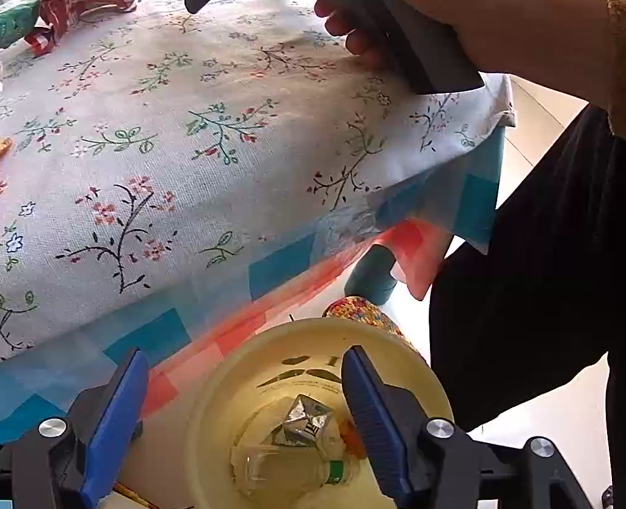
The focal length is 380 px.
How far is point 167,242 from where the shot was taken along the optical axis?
155mm

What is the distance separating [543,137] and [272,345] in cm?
113.3

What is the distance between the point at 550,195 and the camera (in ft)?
0.917

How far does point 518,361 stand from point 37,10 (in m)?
0.491

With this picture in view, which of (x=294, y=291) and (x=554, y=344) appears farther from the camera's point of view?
(x=294, y=291)

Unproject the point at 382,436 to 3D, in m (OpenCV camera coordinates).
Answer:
(0.018, 0.044, 0.084)

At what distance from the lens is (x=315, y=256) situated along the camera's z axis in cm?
30.1

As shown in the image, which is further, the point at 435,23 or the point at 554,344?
the point at 554,344

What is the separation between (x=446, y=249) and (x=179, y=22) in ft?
1.084

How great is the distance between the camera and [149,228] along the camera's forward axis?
0.482 feet

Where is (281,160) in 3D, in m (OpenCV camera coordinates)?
(-0.014, -0.043, 0.170)

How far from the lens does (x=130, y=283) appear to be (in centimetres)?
15.3

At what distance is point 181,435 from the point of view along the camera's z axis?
1.497 ft

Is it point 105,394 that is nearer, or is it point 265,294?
point 105,394

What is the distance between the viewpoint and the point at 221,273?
0.738 feet

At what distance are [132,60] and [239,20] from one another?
0.092m

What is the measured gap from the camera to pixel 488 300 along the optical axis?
12.83 inches
